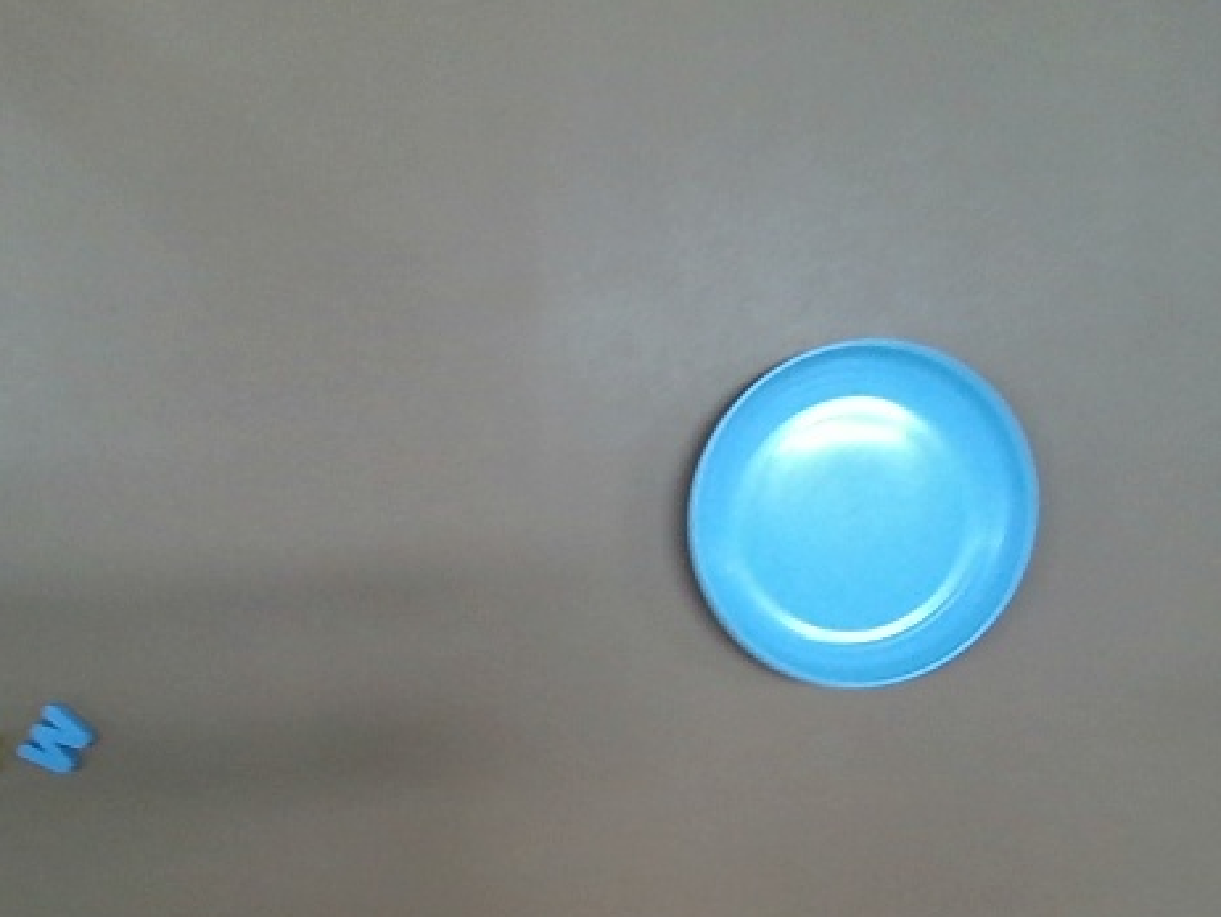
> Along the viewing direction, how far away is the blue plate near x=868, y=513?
23.5 inches.
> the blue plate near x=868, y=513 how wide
I'd estimate 7.8 inches.
